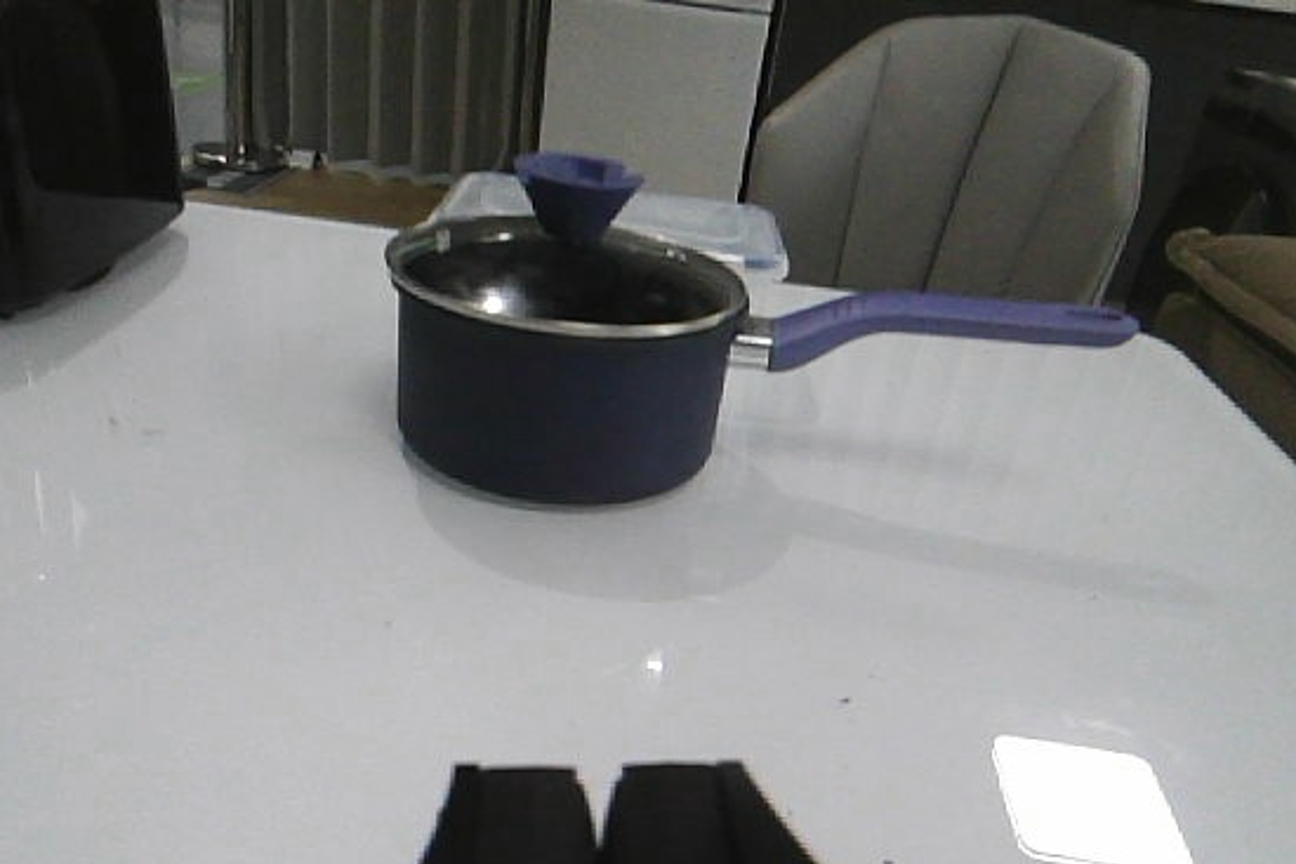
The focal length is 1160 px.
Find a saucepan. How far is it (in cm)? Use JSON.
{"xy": [566, 340], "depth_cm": 48.3}
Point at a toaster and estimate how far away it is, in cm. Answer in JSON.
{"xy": [5, 158], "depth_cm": 60.8}
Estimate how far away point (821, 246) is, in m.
1.625
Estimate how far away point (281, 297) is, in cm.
73.7
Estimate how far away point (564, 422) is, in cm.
50.7
